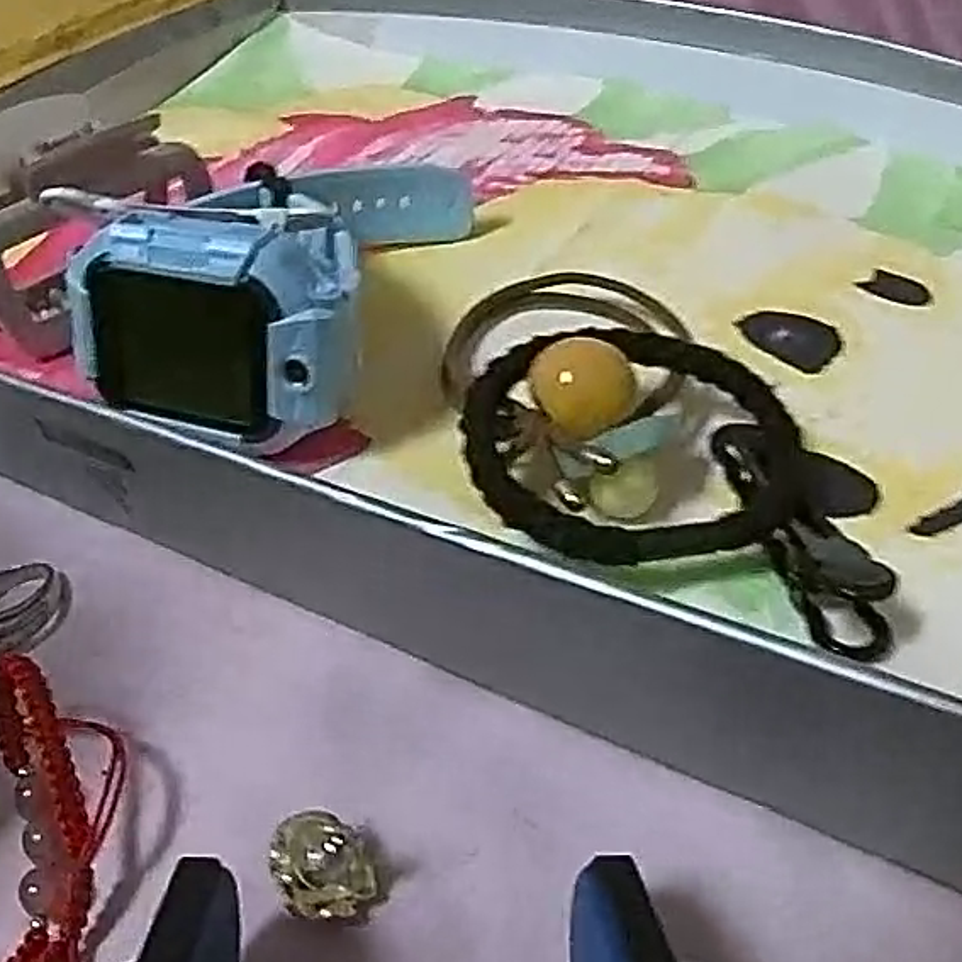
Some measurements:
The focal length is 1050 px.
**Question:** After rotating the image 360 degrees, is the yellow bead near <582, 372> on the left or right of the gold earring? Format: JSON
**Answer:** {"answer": "right"}

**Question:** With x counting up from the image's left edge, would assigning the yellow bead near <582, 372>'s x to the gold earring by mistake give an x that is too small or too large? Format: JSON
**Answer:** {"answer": "too large"}

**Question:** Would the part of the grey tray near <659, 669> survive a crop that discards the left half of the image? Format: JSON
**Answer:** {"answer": "yes"}

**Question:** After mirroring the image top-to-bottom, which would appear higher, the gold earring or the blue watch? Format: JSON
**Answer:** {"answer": "the gold earring"}

